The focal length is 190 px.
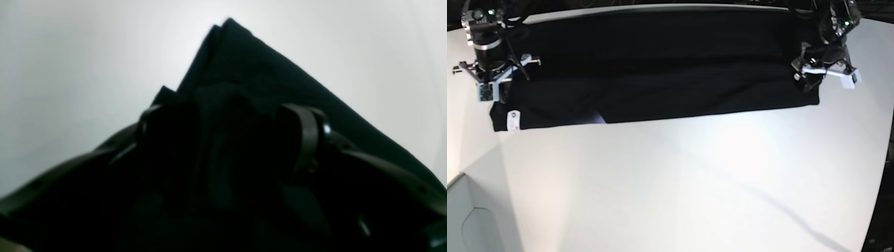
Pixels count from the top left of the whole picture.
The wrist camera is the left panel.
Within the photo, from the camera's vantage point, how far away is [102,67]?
0.14 m
